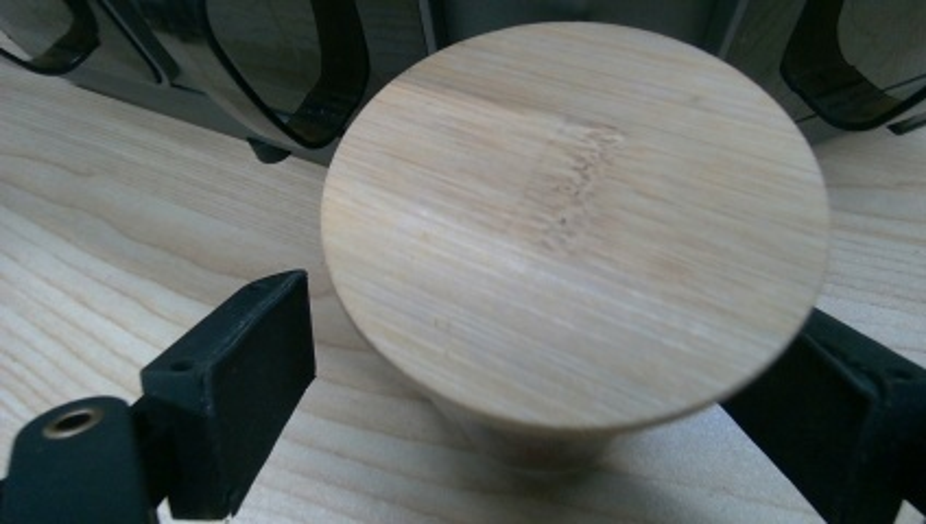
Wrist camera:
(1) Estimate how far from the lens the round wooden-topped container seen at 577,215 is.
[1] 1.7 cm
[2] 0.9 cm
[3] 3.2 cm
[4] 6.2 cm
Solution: [4] 6.2 cm
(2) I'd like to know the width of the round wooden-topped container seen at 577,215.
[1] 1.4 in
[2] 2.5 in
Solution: [2] 2.5 in
